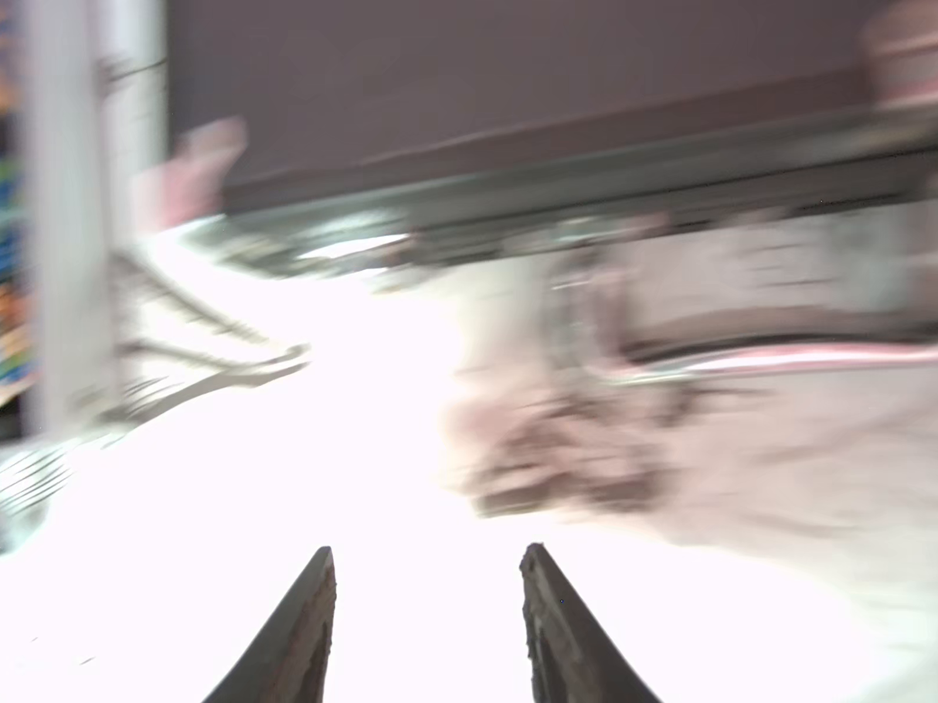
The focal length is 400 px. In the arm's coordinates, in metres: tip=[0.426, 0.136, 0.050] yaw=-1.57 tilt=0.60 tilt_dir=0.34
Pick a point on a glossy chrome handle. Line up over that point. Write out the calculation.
Glossy chrome handle: pixel (584, 355)
Spot straight below the gripper: (456, 517)
Error right in the image: about 0.042 m
Error up in the image: about 0.051 m
Image right, in the arm's axes = (cos(yaw), sin(yaw)) = (cos(-1.57), sin(-1.57)) = (0.001, -1.000)
Image up, in the arm's axes = (-sin(yaw), cos(yaw)) = (1.000, 0.001)
Move = error right * image right + error up * image up = 0.042 * (0.001, -1.000) + 0.051 * (1.000, 0.001) = (0.051, -0.042) m
New position = tip + move = (0.426, 0.136) + (0.051, -0.042) = (0.477, 0.094) m
Distance to move = sqrt(0.051^2 + (-0.042)^2) = 0.066 m
Lined up before moving (within 0.02 m)? 0.066 >= 0.02, so no
